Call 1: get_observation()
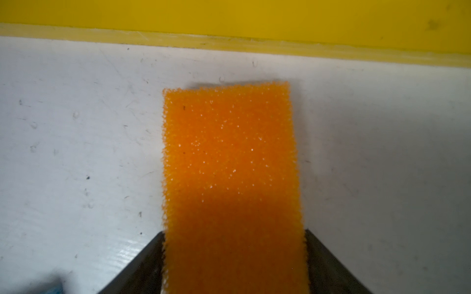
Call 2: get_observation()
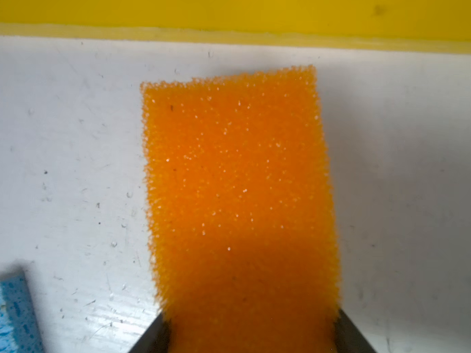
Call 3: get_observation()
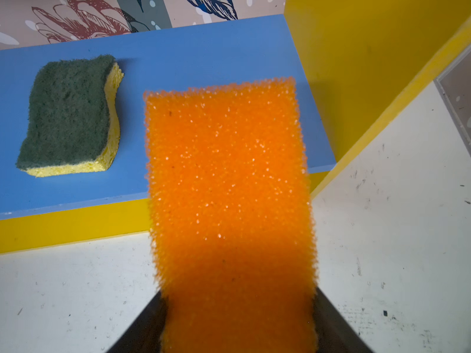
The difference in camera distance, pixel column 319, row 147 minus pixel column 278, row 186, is 3.7 inches.
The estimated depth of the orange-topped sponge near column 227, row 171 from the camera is 3.2 inches.
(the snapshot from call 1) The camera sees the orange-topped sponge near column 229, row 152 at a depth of 3.5 inches.
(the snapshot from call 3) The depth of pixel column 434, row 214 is 11.3 inches.
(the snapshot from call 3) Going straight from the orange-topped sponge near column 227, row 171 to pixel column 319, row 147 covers 4.8 inches.
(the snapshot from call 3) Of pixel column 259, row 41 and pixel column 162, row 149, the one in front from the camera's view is pixel column 162, row 149.
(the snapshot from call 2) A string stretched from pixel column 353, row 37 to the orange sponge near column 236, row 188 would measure 4.9 inches.
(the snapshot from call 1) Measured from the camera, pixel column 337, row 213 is 3.8 inches away.
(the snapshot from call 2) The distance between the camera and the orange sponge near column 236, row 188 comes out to 3.1 inches.
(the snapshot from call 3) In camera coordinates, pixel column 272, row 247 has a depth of 3.1 inches.
